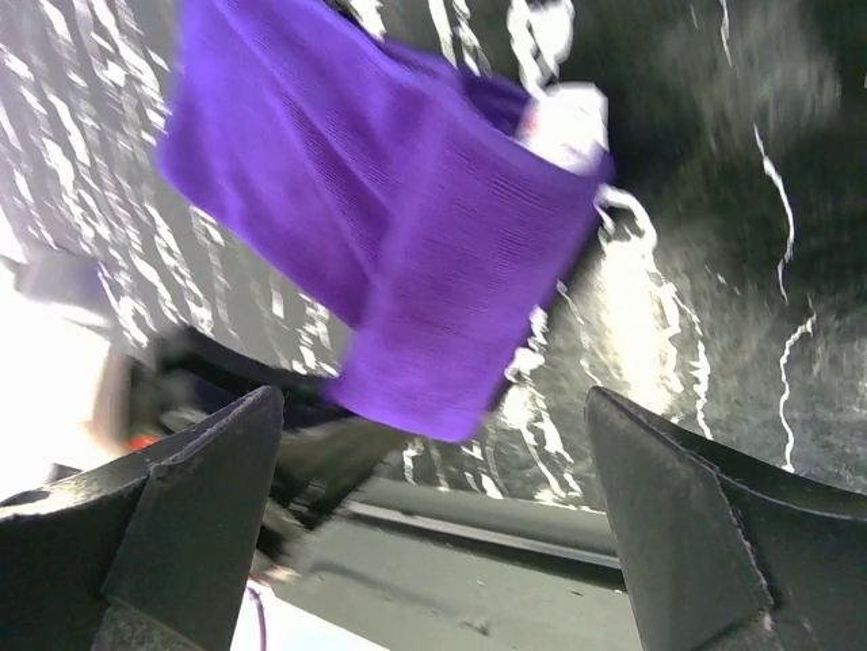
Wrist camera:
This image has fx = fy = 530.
> Compute the lateral displacement of the white fabric tag located at column 564, row 122 from the center of the fingertips. Report lengths in centimetres. No need to be exact.
My estimate is 5 centimeters to the right.
> do i go right to grab the plain deep purple cloth towel located at column 362, row 162? Return a boolean.
False
> What is the depth gap between the gripper fingertips and the white fabric tag located at column 564, row 122, along the approach direction only in centimetres? No need to be exact.
It's 9 centimeters.
> How far ahead along the tool axis is the plain deep purple cloth towel located at column 362, row 162 from the TCP in centimetres? No need to be exact.
14 centimeters along the approach axis.
